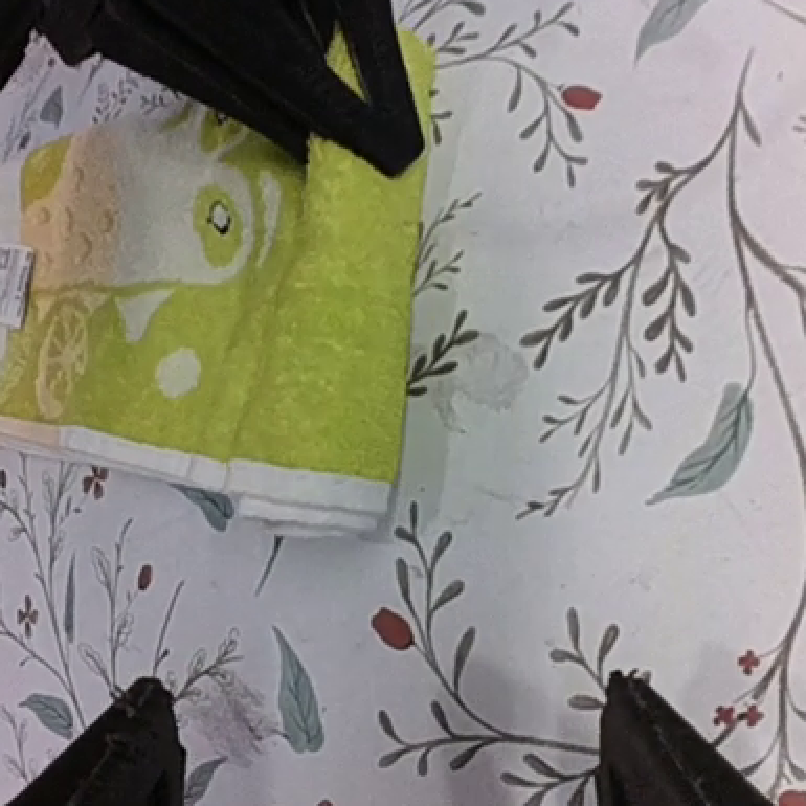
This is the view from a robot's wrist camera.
Give the horizontal offset in the image from the fingertips to the towel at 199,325. Measure in mm. -> 52 millimetres left
In the image from the wrist camera, what shift lines the gripper up on the white label at 13,262? Measure in mm. -> 148 millimetres left; 12 millimetres up
I'd like to know the vertical offset, gripper frame, from my fingers' line to the towel. Measure in mm. -> 12 millimetres up
Quick check: fingertips to the towel, along the approach axis, how far? Measure in mm. -> 114 millimetres
